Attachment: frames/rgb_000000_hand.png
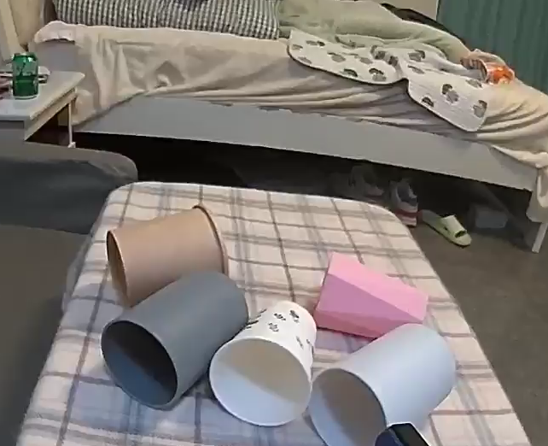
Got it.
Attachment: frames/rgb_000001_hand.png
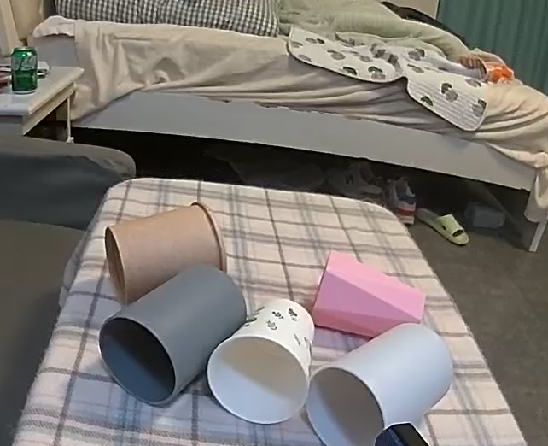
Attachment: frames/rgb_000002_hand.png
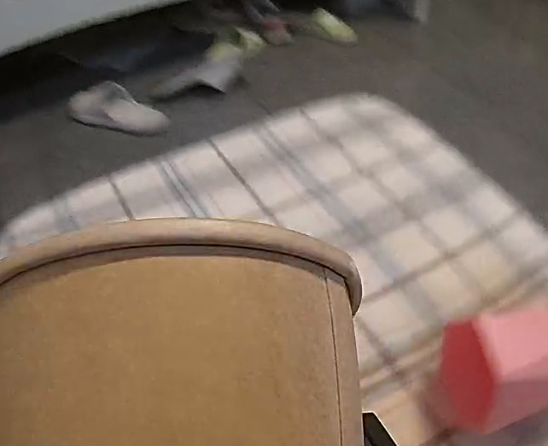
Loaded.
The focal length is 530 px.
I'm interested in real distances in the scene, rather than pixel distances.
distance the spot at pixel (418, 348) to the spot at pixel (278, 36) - 1.51 meters.
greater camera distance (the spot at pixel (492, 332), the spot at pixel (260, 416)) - The spot at pixel (492, 332).
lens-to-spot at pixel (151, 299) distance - 0.08 meters.
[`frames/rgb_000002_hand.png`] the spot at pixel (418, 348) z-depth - 0.32 meters.
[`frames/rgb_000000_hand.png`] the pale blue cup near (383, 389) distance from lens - 0.32 meters.
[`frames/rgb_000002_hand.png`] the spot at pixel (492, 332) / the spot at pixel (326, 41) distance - 1.59 meters.
